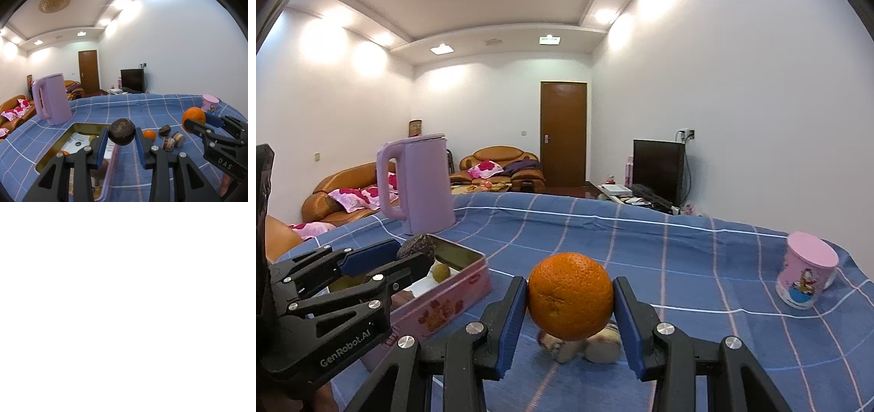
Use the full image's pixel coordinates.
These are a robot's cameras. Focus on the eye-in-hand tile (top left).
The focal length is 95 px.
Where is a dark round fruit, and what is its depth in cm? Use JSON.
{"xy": [121, 131], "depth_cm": 11.6}
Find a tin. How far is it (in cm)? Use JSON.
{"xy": [80, 125], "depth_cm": 27.0}
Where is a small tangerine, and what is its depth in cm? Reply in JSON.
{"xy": [149, 134], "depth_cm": 23.3}
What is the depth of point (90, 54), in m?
3.751
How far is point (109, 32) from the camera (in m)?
2.476
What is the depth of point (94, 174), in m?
0.131
